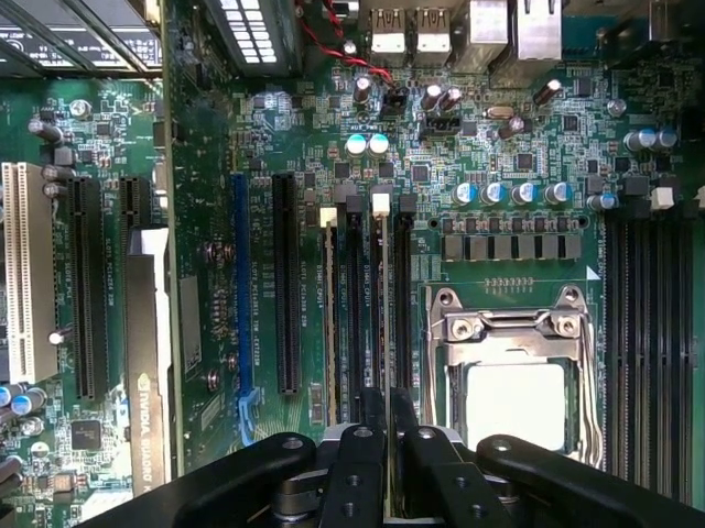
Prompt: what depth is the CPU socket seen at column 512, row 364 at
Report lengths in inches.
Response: 7.2 inches

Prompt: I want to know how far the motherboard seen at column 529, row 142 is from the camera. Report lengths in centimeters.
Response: 18.7 centimeters

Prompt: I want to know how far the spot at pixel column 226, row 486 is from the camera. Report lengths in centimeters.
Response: 8.4 centimeters

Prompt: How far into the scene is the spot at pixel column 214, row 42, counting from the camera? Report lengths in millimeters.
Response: 148 millimeters

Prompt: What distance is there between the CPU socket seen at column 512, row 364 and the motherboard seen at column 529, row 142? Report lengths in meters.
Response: 0.096 meters

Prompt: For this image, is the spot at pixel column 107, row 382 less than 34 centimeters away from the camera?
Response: yep

